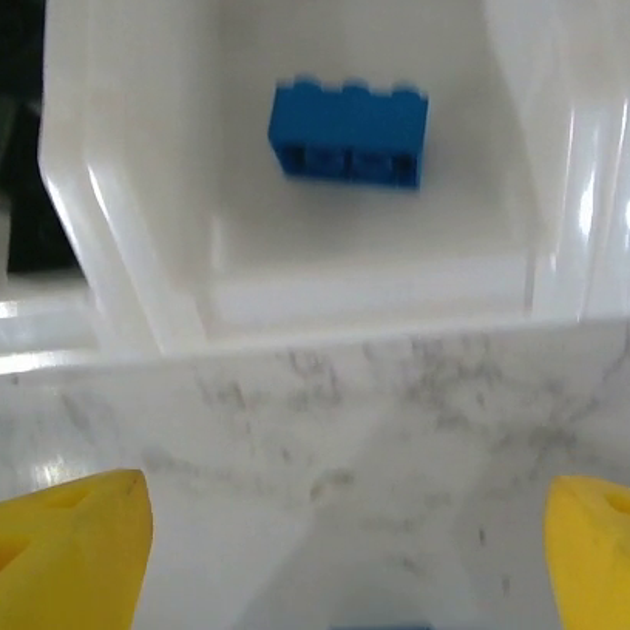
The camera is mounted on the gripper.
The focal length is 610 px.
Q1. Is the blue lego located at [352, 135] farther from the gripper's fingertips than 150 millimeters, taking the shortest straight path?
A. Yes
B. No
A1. B.

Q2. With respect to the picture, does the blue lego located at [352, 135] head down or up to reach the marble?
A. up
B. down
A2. B.

